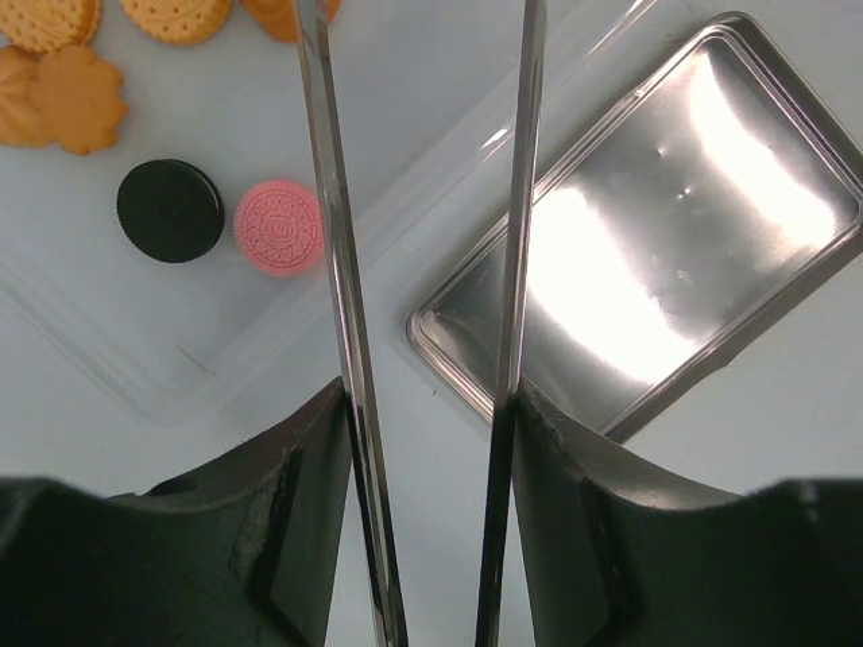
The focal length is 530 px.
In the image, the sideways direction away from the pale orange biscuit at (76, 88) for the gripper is right.
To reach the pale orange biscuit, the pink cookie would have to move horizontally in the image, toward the left.
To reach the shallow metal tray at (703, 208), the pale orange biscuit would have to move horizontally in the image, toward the right.
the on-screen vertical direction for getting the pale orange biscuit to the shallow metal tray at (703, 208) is down
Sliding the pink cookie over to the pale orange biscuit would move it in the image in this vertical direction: up.
